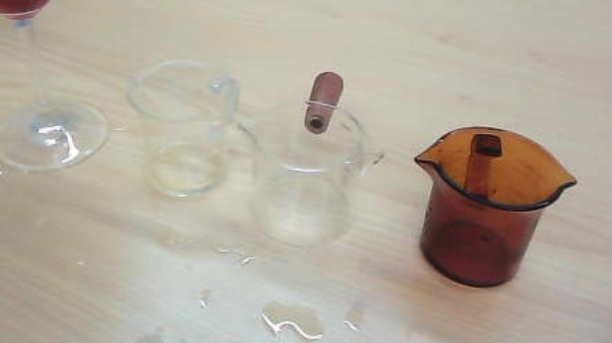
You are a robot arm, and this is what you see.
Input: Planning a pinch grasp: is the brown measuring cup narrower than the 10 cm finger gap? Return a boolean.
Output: true
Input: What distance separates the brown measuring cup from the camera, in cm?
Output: 28.0
